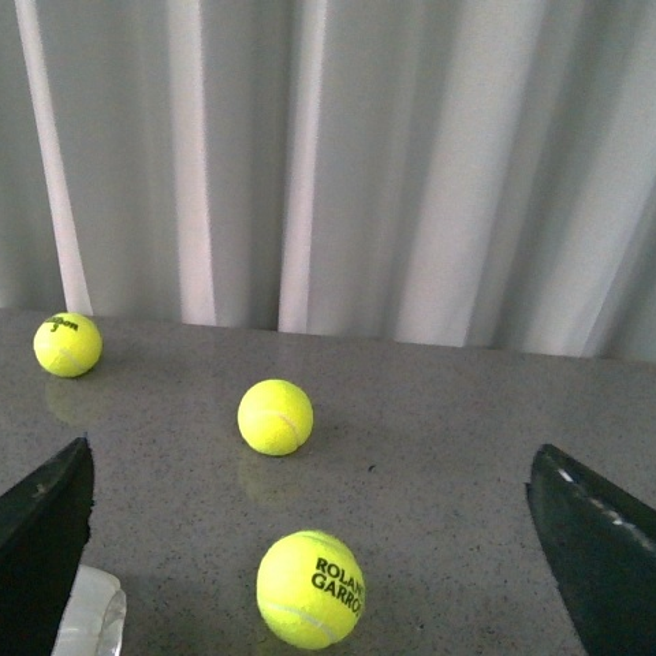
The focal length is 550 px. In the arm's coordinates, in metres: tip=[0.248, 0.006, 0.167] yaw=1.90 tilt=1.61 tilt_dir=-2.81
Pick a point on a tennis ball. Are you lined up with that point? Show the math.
Tennis ball: at (309, 577)
Where the gripper would land if lowered straight down: below the picture
Offset right in the picture ≈ 0.018 m
Offset up in the picture ≈ 0.132 m
Picture right, in the arm's axes = (cos(yaw), sin(yaw)) = (cos(1.90), sin(1.90)) = (-0.323, 0.946)
Picture up, in the arm's axes = (-sin(yaw), cos(yaw)) = (-0.946, -0.323)
Move = offset right * picture right + offset up * picture up = 0.018 * (-0.323, 0.946) + 0.132 * (-0.946, -0.323) = (-0.131, -0.026) m
New position = tip + move = (0.248, 0.006) + (-0.131, -0.026) = (0.117, -0.020) m
Length of the move = sqrt((-0.131)^2 + (-0.026)^2) = 0.134 m
Lined up (within 0.02 m)? 0.134 >= 0.02, so no
